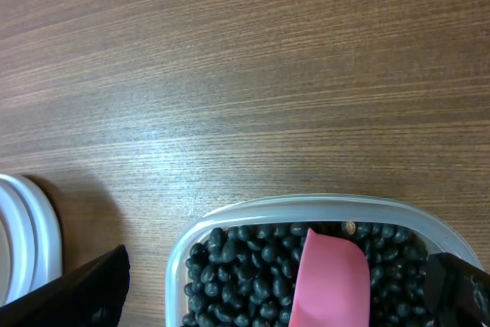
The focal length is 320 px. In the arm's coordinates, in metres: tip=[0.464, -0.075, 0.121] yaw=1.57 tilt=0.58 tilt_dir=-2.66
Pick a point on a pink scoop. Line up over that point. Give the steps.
Pink scoop: pixel (331, 293)
Spot straight below the gripper: (322, 230)
Gap right in the picture ≈ 0.007 m
Gap up in the picture ≈ -0.026 m
Picture right, in the arm's axes = (cos(yaw), sin(yaw)) = (cos(1.57), sin(1.57)) = (0.001, 1.000)
Picture up, in the arm's axes = (-sin(yaw), cos(yaw)) = (-1.000, 0.001)
Move = gap right · picture right + gap up · picture up = 0.007 · (0.001, 1.000) + (-0.026) · (-1.000, 0.001) = (0.026, 0.007) m
Target = tip + move = (0.464, -0.075) + (0.026, 0.007) = (0.490, -0.068) m
Length of the move = √(0.026² + 0.007²) = 0.027 m
Already lined up (within 0.02 m)? 0.027 ≥ 0.02, so no
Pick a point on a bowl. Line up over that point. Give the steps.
Bowl: pixel (295, 209)
Spot straight below the gripper: (322, 230)
Gap right in the picture ≈ -0.013 m
Gap up in the picture ≈ 0.011 m
Picture right, in the arm's axes = (cos(yaw), sin(yaw)) = (cos(1.57), sin(1.57)) = (0.001, 1.000)
Picture up, in the arm's axes = (-sin(yaw), cos(yaw)) = (-1.000, 0.001)
Move = gap right · picture right + gap up · picture up = -0.013 · (0.001, 1.000) + 0.011 · (-1.000, 0.001) = (-0.011, -0.013) m
Target = tip + move = (0.464, -0.075) + (-0.011, -0.013) = (0.453, -0.088) m
Length of the move = √((-0.011)² + (-0.013)²) = 0.017 m
Already lined up (within 0.02 m)? 0.017 < 0.02, so yes
